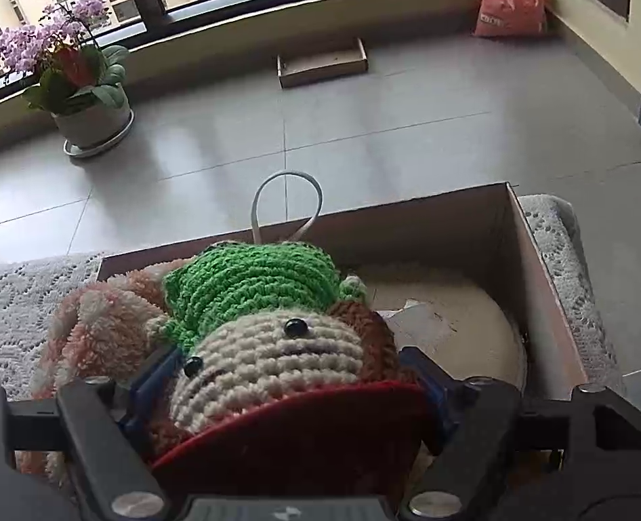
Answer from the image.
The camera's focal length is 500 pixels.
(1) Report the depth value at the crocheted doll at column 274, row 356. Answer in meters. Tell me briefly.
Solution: Approximately 0.11 m.
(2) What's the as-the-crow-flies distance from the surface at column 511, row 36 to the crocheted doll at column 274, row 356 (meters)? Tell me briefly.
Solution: 1.69 m or so.
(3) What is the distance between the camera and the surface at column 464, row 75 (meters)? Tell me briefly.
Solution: Around 1.38 m.
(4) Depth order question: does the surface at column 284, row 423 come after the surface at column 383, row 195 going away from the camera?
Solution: no
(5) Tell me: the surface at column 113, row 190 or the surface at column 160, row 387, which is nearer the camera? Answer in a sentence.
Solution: That's the surface at column 160, row 387.
